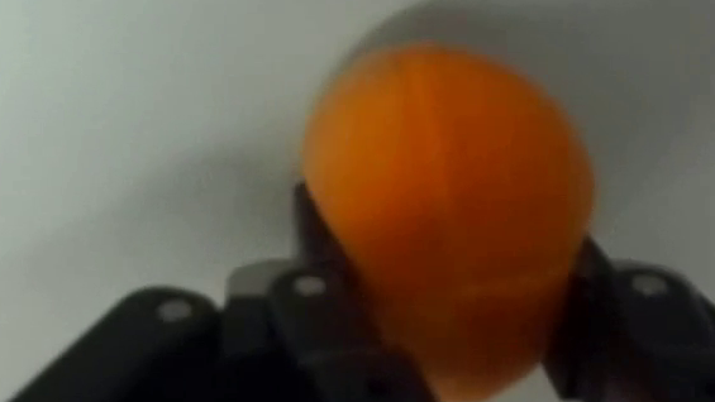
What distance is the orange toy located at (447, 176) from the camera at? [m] It's 0.144 m away.
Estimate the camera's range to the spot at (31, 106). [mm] Depth: 163 mm.
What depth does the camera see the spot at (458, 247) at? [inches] About 5.6 in.
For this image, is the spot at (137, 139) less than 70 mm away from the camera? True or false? false
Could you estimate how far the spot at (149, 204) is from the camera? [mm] Around 175 mm.
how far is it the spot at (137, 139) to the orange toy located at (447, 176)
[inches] Somewhere around 2.4 in.
